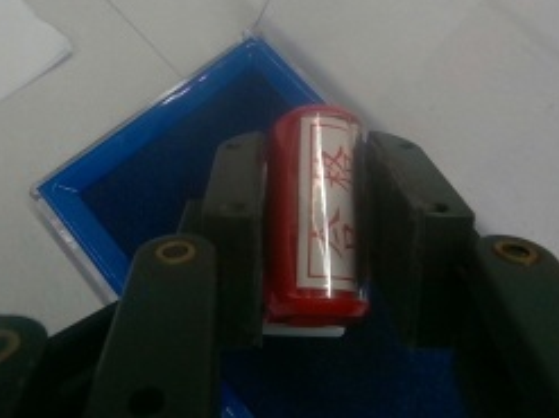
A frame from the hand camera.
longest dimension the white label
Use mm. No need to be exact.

33 mm.

